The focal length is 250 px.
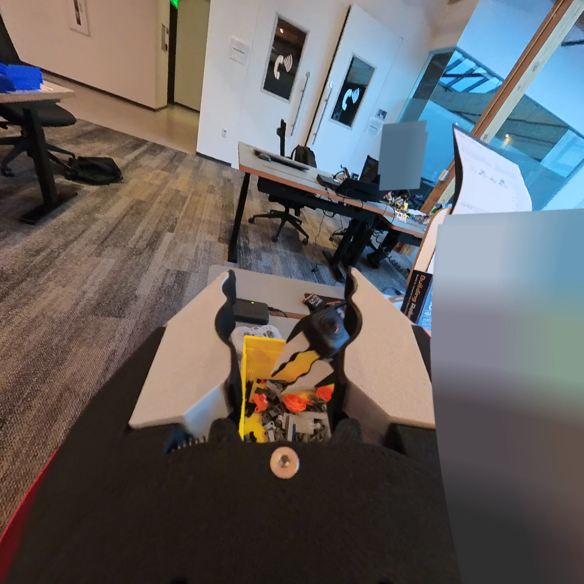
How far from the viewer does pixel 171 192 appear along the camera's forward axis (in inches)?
103.91

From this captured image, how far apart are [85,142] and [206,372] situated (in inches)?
162.52

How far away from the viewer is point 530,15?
313.7 cm

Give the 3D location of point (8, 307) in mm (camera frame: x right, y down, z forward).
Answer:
(-1294, 72, 1120)

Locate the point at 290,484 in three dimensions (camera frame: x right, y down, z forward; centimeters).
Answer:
(0.0, 3.7, 4.7)

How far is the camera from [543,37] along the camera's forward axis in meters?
2.279

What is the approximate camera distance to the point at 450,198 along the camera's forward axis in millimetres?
3115

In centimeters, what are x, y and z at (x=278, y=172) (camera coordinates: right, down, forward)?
(-9.1, -80.6, 164.9)

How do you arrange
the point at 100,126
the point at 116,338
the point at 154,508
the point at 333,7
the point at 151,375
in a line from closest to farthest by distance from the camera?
the point at 154,508 < the point at 151,375 < the point at 116,338 < the point at 333,7 < the point at 100,126

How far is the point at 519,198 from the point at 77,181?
9.871 feet

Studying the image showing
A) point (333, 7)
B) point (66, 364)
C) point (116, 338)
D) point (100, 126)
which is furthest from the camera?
point (100, 126)

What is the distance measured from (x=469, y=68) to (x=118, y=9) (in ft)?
19.482

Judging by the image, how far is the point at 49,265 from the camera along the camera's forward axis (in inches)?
54.27

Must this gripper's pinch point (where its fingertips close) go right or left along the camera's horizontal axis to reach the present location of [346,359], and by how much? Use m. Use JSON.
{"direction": "right", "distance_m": 0.018}

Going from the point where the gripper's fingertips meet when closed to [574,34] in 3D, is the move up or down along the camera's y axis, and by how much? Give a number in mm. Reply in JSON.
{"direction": "up", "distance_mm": 3515}

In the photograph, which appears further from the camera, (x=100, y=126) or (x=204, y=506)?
(x=100, y=126)

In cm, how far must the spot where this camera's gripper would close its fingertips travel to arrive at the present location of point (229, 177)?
405.3

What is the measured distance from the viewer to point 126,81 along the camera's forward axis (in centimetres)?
491.9

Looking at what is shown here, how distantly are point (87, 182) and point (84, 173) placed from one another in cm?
8.5

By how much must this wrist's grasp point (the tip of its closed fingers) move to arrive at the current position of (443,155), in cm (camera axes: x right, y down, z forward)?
(251.5, -224.8, 391.9)

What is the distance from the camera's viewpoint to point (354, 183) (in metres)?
1.658

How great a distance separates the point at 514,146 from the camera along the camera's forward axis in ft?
14.150

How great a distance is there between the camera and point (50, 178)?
165.9cm

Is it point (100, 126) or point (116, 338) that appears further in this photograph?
point (100, 126)

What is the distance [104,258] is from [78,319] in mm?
526

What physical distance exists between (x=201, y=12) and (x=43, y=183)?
4873 millimetres

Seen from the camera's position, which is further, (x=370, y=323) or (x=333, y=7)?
(x=333, y=7)
